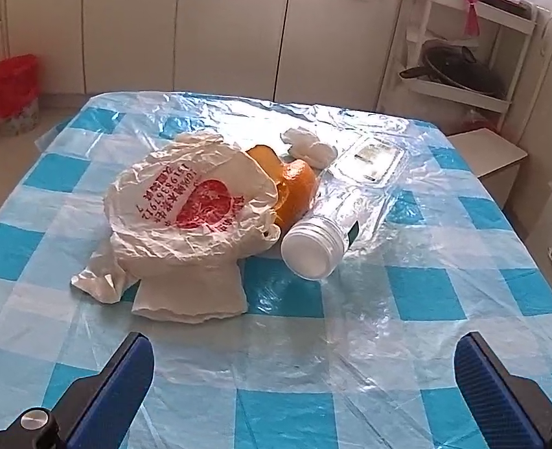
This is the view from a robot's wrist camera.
Behind the point at (x=460, y=433), at a greater camera distance, sits the point at (x=413, y=336), by 6 cm.
Measured from the camera, the farther of the point at (x=37, y=238) and the point at (x=115, y=56) is the point at (x=115, y=56).
From where the picture was taken, the point at (x=349, y=401) is about 21 cm away.
Looking through the camera, the point at (x=328, y=342) is about 24 cm away.
The z-distance from the camera to the point at (x=43, y=87) is 130 cm.
